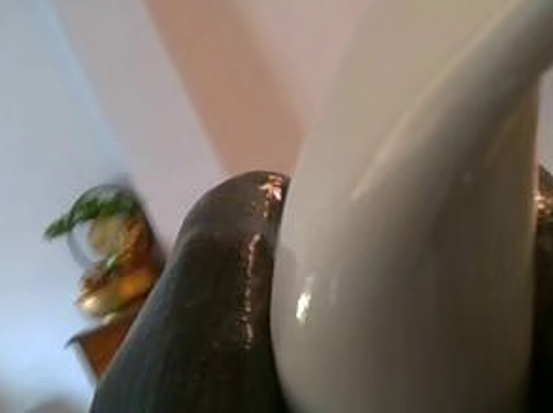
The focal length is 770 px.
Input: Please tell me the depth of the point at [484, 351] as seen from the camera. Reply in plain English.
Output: From where the picture was taken, the point at [484, 351] is about 2.3 inches away.
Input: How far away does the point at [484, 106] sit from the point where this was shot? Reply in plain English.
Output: Relative to the camera, the point at [484, 106] sits at a depth of 2.7 inches.
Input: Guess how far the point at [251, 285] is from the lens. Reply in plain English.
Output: The camera depth at the point at [251, 285] is 2.6 inches.
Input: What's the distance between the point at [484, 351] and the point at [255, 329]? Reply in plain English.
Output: Straight-line distance, the point at [484, 351] to the point at [255, 329]: 0.7 inches.
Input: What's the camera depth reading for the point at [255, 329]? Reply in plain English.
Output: The camera sees the point at [255, 329] at a depth of 2.5 inches.
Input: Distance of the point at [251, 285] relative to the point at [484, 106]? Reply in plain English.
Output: Going straight from the point at [484, 106] to the point at [251, 285] covers 1.0 inches.
